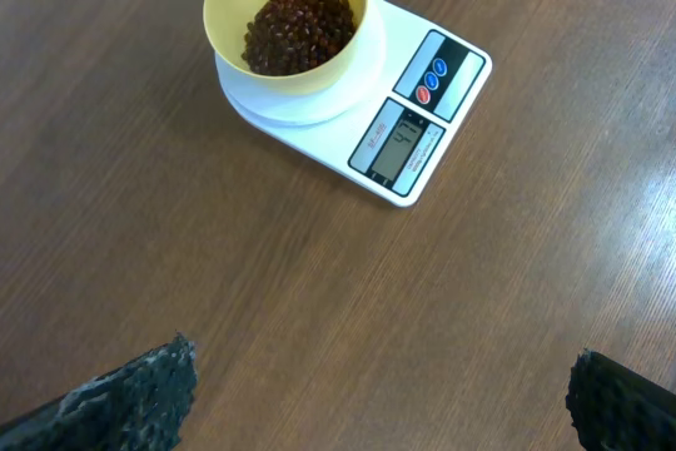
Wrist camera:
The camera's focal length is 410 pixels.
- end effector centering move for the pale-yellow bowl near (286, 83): Left: 7 cm and up: 4 cm
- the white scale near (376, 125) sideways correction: Left: 1 cm
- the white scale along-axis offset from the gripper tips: 26 cm
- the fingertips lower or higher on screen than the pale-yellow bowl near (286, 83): Lower
